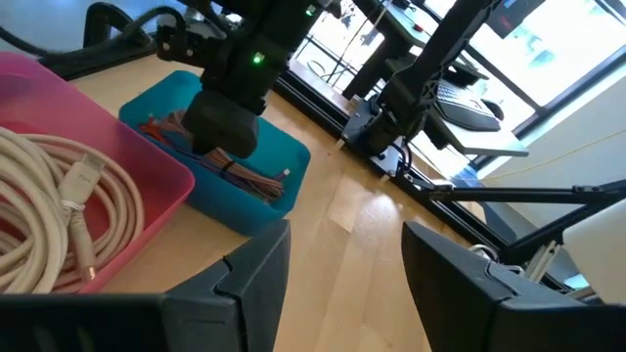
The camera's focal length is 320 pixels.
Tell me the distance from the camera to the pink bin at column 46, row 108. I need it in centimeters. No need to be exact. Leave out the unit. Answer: 28
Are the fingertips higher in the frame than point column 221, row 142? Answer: no
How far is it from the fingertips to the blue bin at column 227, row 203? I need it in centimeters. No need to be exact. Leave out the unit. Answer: 24
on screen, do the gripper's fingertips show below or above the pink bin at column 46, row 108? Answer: below
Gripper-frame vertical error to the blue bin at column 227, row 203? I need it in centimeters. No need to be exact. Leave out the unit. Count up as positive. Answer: -8
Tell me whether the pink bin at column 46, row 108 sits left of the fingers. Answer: yes
